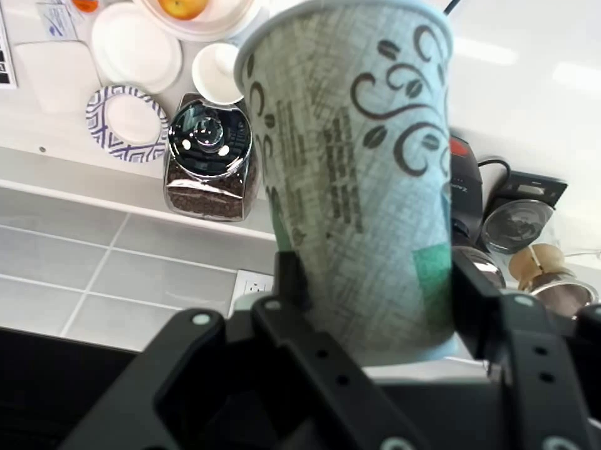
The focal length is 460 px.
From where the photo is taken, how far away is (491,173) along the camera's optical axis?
0.885 m

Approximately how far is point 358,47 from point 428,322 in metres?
0.088

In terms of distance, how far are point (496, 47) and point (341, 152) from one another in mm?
729

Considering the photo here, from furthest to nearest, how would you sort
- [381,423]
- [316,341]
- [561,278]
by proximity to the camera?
[561,278], [316,341], [381,423]

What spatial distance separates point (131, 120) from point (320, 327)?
0.775 meters

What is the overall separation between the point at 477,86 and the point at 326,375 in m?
0.807

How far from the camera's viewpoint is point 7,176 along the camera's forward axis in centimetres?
83.6

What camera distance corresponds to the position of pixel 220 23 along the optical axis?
726 mm

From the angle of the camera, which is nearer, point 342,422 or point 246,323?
point 342,422

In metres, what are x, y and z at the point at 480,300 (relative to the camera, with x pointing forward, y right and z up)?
(0.135, 0.052, -0.022)

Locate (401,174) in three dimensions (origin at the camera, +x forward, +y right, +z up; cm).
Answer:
(14.2, 3.1, 1.5)

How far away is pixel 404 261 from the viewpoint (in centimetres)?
14.5

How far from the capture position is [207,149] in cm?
70.1

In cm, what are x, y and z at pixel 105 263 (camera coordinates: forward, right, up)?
(74.9, -32.1, -6.4)

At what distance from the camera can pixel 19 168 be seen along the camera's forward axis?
0.859 meters

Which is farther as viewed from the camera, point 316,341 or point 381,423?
point 316,341

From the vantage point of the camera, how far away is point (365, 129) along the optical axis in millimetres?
140

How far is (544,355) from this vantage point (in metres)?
0.096

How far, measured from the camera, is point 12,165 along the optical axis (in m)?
0.860

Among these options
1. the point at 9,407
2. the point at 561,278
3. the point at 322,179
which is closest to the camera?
the point at 322,179

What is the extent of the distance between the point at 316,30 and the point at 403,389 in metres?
0.103

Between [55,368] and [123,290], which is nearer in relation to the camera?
[55,368]

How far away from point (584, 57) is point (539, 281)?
1.286 ft
